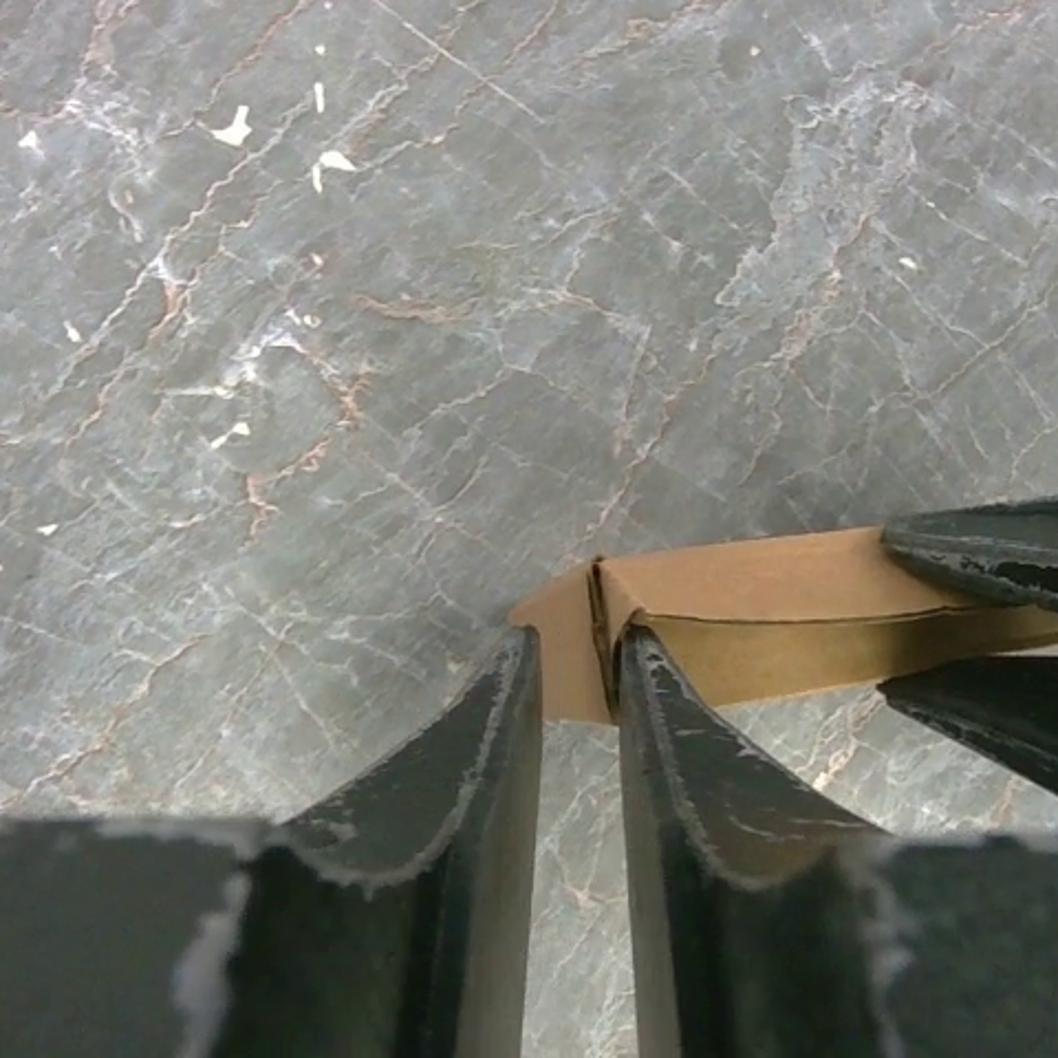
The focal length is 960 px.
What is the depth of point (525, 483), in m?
0.236
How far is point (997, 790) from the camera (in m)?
0.253
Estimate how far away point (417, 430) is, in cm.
23.2
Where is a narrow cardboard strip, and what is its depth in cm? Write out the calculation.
Position in the image: (785, 616)
Edge pixels: (793, 536), (814, 692)
Apparent size = √((814 - 793)² + (692 - 536)²) = 157 px
Real size ≈ 2.6 cm
Depth = focal length × real size / apparent size = 960 × 2.6 / 157 = 15.9 cm
